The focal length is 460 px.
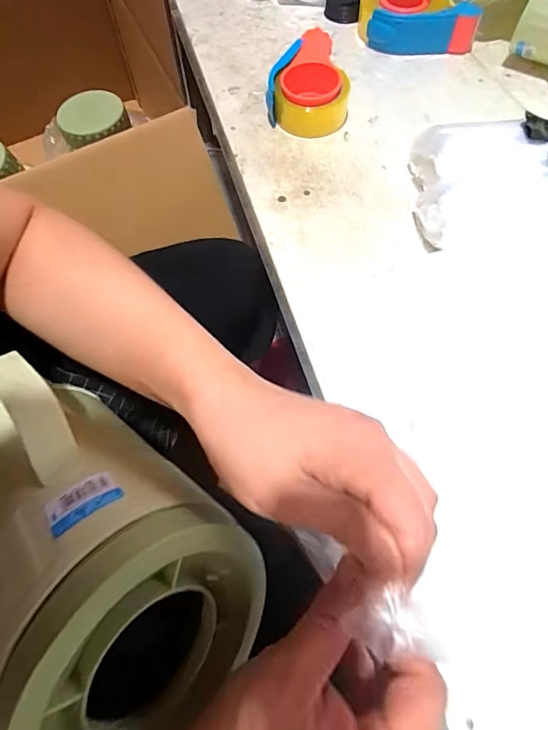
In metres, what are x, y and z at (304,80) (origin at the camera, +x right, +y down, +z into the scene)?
(0.041, -0.377, 0.533)

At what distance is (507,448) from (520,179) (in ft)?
0.90

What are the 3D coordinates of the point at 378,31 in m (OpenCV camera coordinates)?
(0.160, -0.509, 0.600)

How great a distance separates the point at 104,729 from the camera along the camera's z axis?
25.9 cm

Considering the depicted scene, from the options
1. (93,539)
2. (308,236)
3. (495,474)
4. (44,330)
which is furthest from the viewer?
(308,236)

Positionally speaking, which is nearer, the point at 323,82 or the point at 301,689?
the point at 301,689

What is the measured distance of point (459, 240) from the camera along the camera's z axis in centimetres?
46.3

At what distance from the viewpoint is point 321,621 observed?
0.25 meters

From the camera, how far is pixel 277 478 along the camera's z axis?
238 mm

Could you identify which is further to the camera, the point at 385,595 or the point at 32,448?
the point at 32,448

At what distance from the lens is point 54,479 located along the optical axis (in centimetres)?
26.9

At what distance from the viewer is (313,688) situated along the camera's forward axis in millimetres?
237

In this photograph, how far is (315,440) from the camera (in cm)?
23.5

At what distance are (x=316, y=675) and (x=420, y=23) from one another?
737 millimetres

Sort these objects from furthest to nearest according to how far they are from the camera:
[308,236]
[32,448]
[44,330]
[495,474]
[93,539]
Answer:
[308,236] → [495,474] → [44,330] → [32,448] → [93,539]

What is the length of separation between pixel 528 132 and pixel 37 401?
551mm

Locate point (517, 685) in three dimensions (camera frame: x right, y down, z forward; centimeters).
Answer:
(16.6, 20.7, 39.0)

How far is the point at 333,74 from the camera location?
52.1cm

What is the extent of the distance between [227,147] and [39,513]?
471 mm

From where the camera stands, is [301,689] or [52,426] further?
[52,426]

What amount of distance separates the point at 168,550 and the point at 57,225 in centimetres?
23.3

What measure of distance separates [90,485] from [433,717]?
181mm

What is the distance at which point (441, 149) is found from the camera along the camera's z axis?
475 mm
